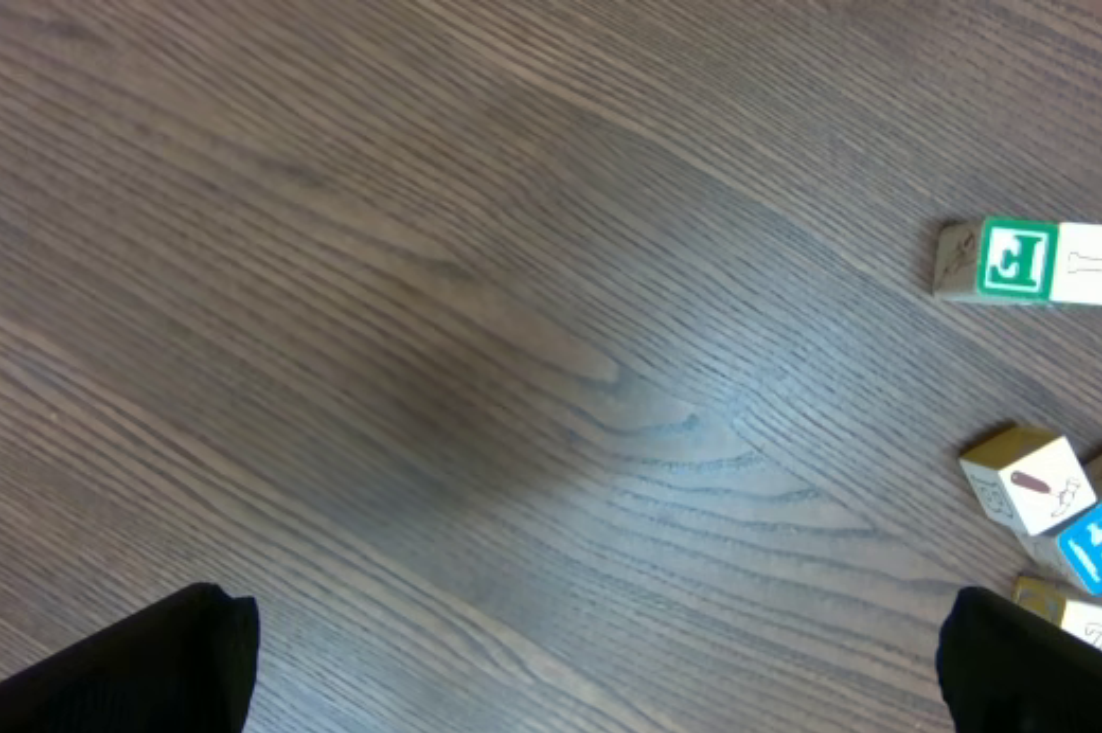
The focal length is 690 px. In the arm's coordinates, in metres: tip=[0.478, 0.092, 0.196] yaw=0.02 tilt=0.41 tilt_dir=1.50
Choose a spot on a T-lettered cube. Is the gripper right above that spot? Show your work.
T-lettered cube: pixel (1024, 469)
Spot straight below the gripper: (552, 441)
Gap right in the image ≈ 0.186 m
Gap up in the image ≈ -0.007 m
Image right, in the arm's axes = (cos(yaw), sin(yaw)) = (cos(0.02), sin(0.02)) = (1.000, 0.020)
Image up, in the arm's axes = (-sin(yaw), cos(yaw)) = (-0.020, 1.000)
Move = gap right * image right + gap up * image up = 0.186 * (1.000, 0.020) + (-0.007) * (-0.020, 1.000) = (0.186, -0.003) m
Target = tip + move = (0.478, 0.092) + (0.186, -0.003) = (0.664, 0.089) m
Length of the move = sqrt(0.186^2 + (-0.003)^2) = 0.186 m
Lined up (within 0.02 m)? 0.186 >= 0.02, so no
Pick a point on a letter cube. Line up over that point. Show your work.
Letter cube: pixel (1009, 261)
Spot straight below the gripper: (552, 441)
Gap right in the image ≈ 0.175 m
Gap up in the image ≈ 0.075 m
Image right, in the arm's axes = (cos(yaw), sin(yaw)) = (cos(0.02), sin(0.02)) = (1.000, 0.020)
Image up, in the arm's axes = (-sin(yaw), cos(yaw)) = (-0.020, 1.000)
Move = gap right * image right + gap up * image up = 0.175 * (1.000, 0.020) + 0.075 * (-0.020, 1.000) = (0.173, 0.079) m
Target = tip + move = (0.478, 0.092) + (0.173, 0.079) = (0.651, 0.171) m
Length of the move = sqrt(0.173^2 + 0.079^2) = 0.190 m
Lined up before moving (within 0.02 m)? 0.190 >= 0.02, so no
